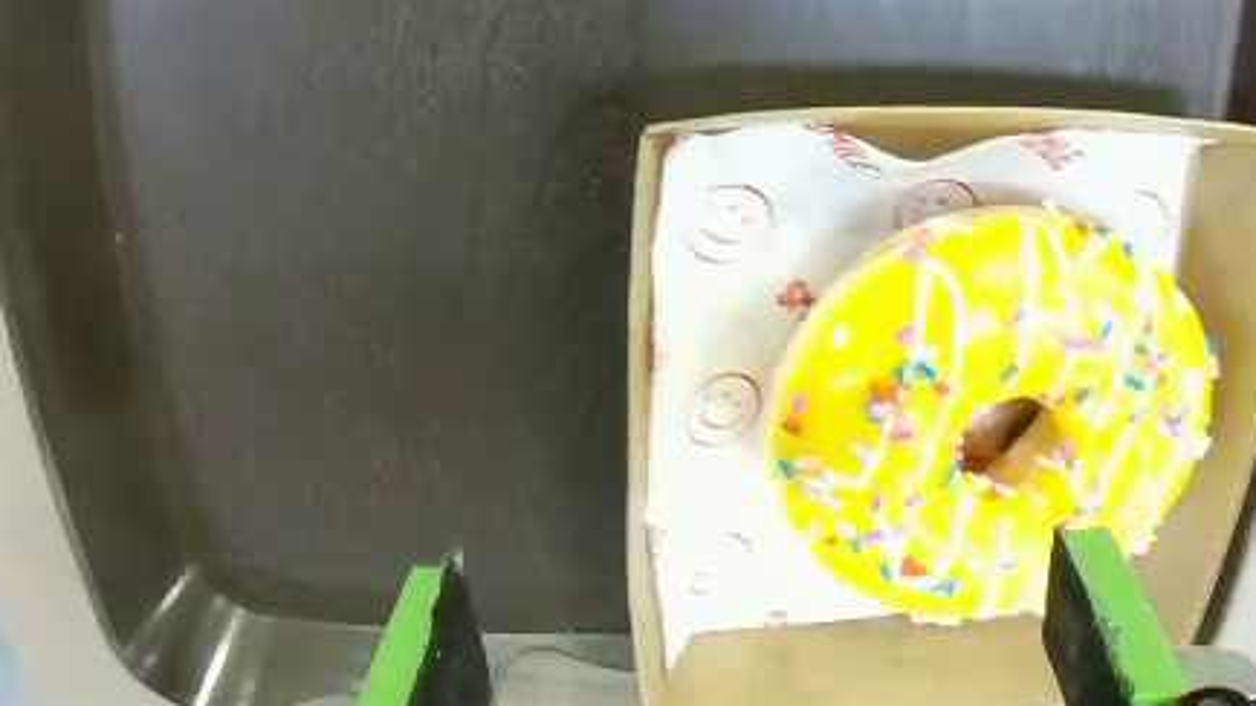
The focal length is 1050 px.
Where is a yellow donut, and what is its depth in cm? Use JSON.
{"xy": [982, 308], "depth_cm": 19.1}
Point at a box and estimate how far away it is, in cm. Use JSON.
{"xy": [866, 675], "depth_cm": 23.5}
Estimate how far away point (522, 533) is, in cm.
24.0
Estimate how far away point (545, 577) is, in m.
0.245
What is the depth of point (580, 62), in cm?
20.3
